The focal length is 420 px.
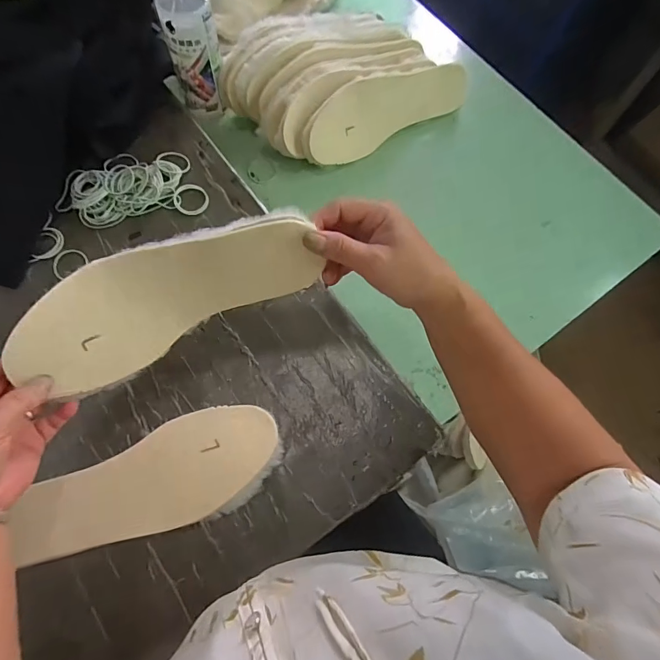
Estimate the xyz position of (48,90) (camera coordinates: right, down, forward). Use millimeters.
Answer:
(-328, -279, 484)

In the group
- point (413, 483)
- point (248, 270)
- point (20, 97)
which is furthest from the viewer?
point (413, 483)

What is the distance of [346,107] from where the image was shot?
22.23 inches

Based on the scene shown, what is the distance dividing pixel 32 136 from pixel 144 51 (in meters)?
0.20

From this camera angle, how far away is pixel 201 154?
0.55 meters

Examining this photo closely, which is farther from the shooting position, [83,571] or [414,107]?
[414,107]

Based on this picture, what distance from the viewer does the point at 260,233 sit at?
1.111ft

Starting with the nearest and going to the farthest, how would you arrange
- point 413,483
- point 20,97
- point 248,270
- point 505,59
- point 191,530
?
1. point 248,270
2. point 191,530
3. point 20,97
4. point 413,483
5. point 505,59

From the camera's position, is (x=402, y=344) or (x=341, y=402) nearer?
(x=341, y=402)

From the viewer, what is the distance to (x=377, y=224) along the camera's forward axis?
0.34m

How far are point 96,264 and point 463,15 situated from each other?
5.038 feet

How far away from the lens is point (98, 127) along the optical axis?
19.33 inches

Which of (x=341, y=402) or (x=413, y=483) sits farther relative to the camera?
(x=413, y=483)

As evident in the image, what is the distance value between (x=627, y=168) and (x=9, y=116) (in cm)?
159.3

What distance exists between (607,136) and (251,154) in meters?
1.22

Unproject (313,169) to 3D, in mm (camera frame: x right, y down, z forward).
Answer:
(-24, -237, 612)

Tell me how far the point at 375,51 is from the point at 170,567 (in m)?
0.69

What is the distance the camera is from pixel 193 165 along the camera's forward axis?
542 millimetres

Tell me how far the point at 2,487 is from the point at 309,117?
523 mm

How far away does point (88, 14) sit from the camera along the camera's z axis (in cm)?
54.0

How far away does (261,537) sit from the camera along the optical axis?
0.40 m

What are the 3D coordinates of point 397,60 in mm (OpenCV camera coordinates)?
(97, -391, 604)

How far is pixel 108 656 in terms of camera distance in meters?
0.36
